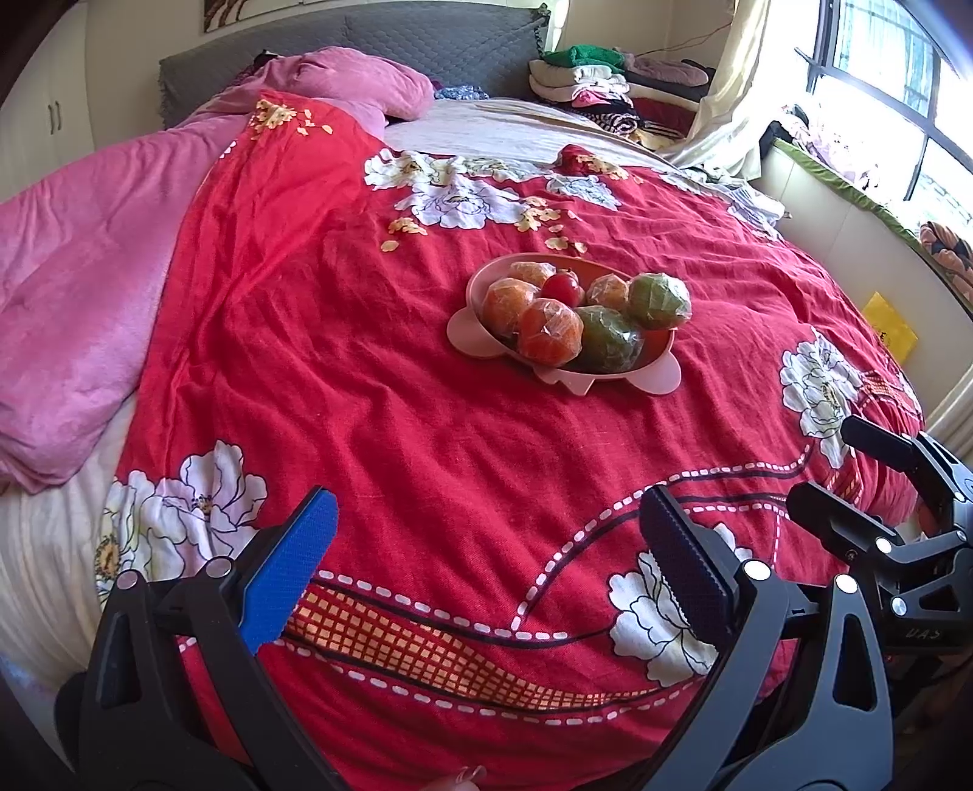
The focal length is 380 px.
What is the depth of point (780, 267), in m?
0.35
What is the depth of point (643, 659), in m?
0.13
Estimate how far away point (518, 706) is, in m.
0.12
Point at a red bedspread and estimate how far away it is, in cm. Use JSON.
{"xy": [365, 396], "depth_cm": 21.3}
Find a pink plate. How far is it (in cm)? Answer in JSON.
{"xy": [469, 341], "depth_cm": 23.6}
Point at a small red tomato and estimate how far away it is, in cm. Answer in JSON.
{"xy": [561, 288], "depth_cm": 24.9}
